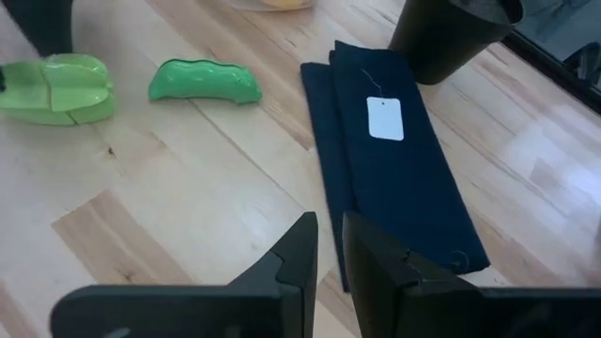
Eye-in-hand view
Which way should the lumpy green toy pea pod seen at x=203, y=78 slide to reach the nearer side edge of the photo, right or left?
Left
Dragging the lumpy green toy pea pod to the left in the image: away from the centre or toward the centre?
Away from the centre
